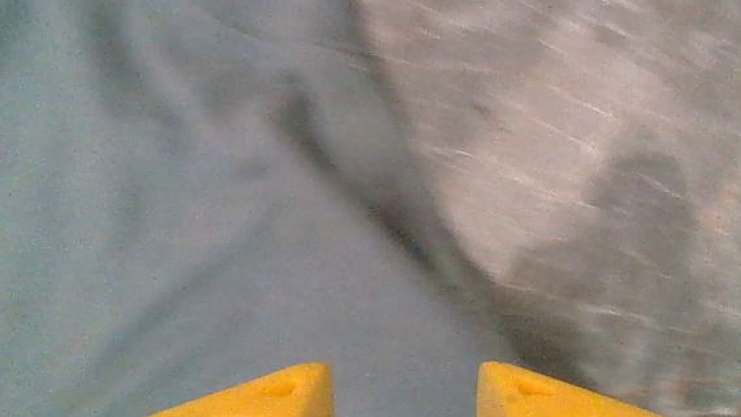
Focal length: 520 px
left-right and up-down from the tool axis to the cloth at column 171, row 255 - Left: 106mm; down: 55mm.
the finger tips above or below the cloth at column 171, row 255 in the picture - Below.
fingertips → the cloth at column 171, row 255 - 175mm.
